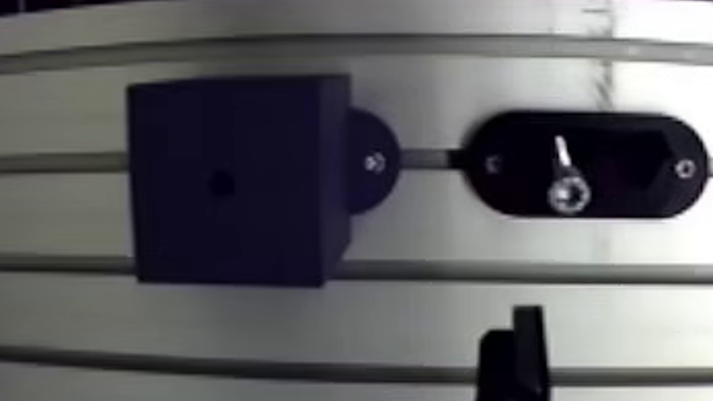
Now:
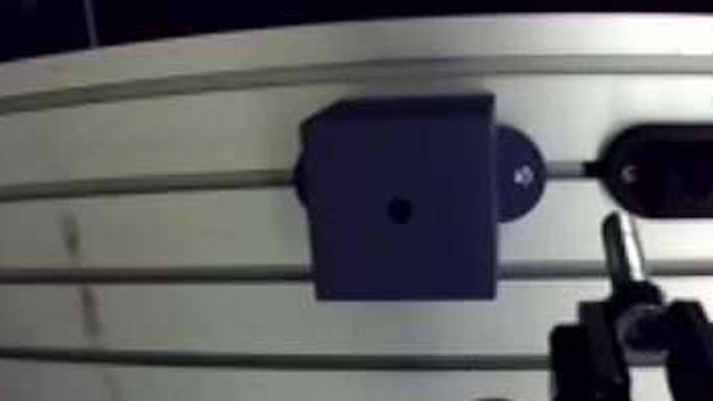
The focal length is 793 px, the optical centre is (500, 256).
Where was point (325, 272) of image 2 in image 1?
[146, 251]
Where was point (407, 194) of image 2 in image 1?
[233, 167]
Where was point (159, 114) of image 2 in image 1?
[16, 91]
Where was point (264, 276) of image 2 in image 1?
[112, 269]
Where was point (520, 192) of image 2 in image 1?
[371, 180]
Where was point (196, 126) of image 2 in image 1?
[50, 105]
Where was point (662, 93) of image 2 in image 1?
[533, 78]
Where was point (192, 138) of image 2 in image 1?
[46, 118]
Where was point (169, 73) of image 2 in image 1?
[28, 48]
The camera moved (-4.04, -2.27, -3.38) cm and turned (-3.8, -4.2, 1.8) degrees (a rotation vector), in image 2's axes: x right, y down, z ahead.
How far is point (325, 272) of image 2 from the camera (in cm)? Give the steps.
Same point in image 1: (146, 251)
Lens distortion: too large to triangulate
Depth ≈ 31.5 cm
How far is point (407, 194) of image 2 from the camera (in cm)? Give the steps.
Same point in image 1: (233, 167)
Lens distortion: too large to triangulate
Depth ≈ 30.4 cm
